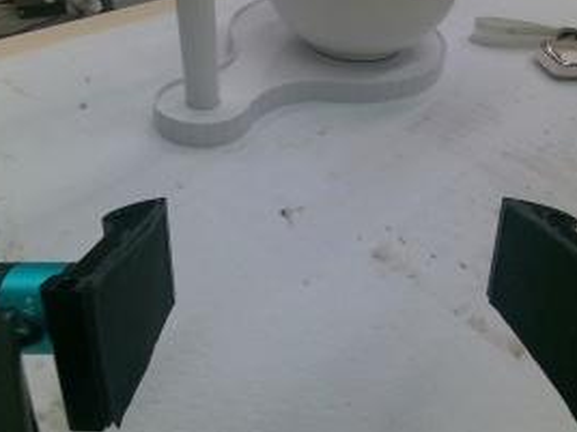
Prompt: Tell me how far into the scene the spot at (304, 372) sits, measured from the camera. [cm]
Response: 17.5 cm

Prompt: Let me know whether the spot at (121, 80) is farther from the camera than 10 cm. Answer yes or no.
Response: Yes

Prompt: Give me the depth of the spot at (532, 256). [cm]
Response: 9.2 cm

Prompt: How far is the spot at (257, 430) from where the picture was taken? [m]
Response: 0.159 m

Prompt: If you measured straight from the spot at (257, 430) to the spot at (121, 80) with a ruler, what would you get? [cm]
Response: 25.4 cm

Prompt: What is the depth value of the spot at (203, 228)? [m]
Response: 0.226 m

